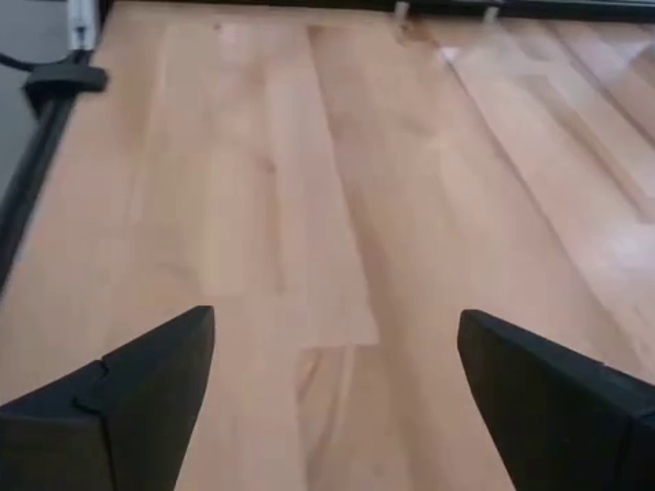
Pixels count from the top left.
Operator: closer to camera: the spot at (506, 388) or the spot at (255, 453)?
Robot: the spot at (506, 388)
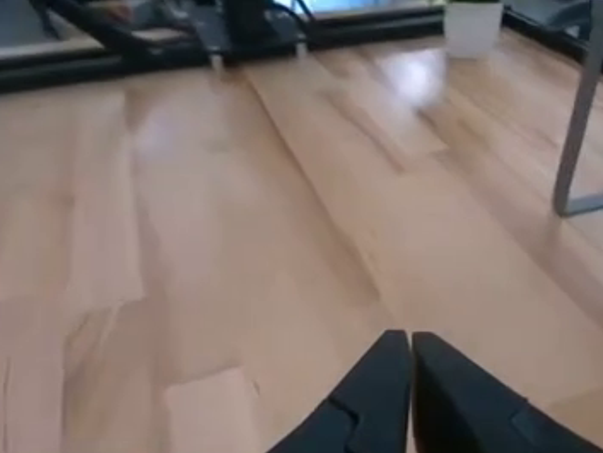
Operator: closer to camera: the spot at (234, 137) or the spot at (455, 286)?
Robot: the spot at (455, 286)
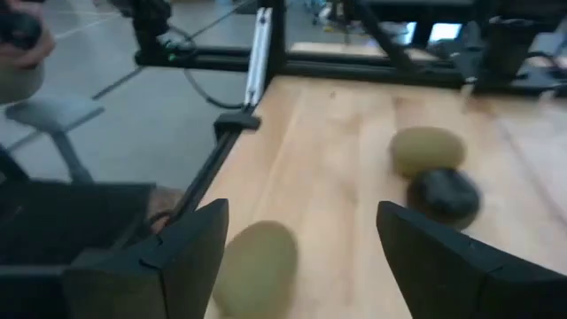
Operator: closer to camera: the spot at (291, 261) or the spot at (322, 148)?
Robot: the spot at (291, 261)
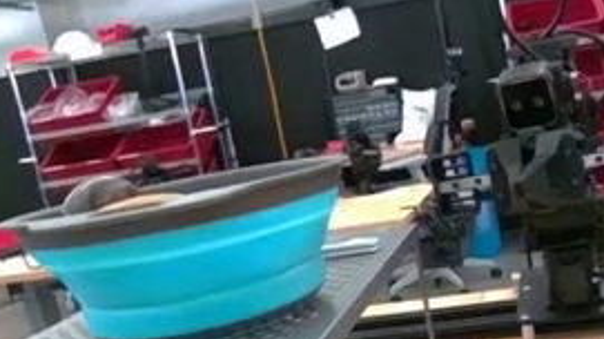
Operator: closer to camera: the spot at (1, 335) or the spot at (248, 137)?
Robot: the spot at (1, 335)
